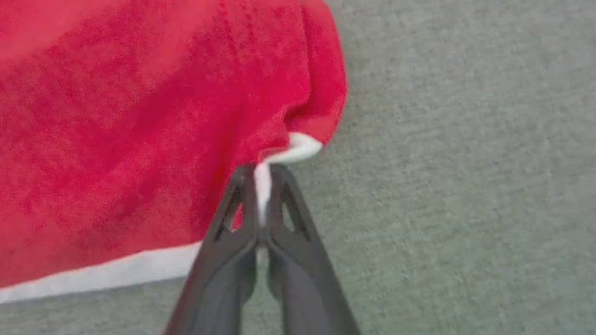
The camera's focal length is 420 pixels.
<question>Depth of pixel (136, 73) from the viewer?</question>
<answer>0.103 meters</answer>
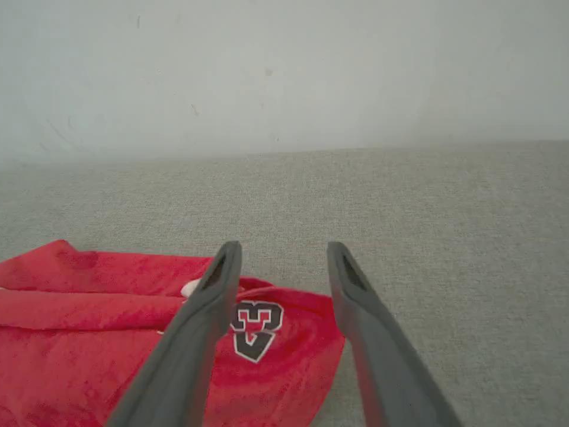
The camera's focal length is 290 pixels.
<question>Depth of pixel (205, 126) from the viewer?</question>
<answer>0.470 meters</answer>
